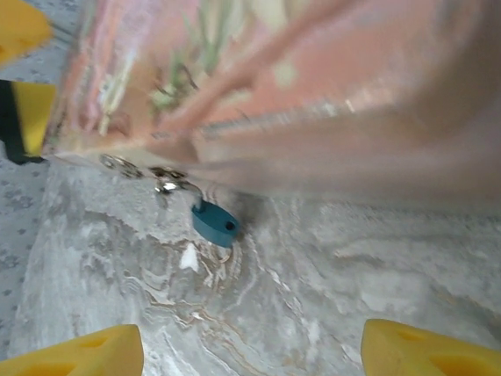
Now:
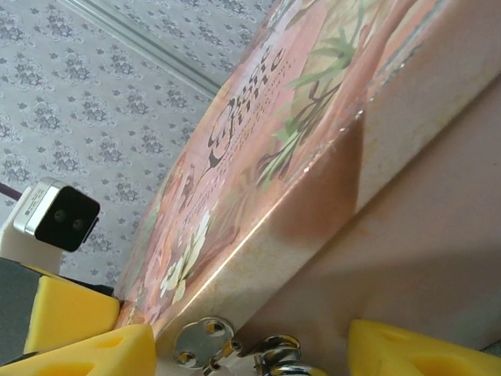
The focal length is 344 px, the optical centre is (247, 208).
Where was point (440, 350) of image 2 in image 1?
on the gripper
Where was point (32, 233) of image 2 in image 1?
out of view
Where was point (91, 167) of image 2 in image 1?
out of view
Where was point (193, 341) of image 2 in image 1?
moved
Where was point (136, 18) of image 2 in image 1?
out of view
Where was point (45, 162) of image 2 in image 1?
out of view
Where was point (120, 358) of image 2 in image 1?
on the gripper
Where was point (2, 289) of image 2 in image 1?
out of view
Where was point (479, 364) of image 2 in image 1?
on the gripper
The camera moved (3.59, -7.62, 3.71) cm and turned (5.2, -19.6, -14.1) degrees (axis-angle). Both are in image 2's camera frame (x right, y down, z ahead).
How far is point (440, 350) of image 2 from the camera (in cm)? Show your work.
Match in image 1: it moves with the camera, so can't triangulate
Depth by eye ≈ 7.2 cm
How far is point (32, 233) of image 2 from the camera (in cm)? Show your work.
Match in image 1: out of view, so can't triangulate
Depth by eye ≈ 22.0 cm
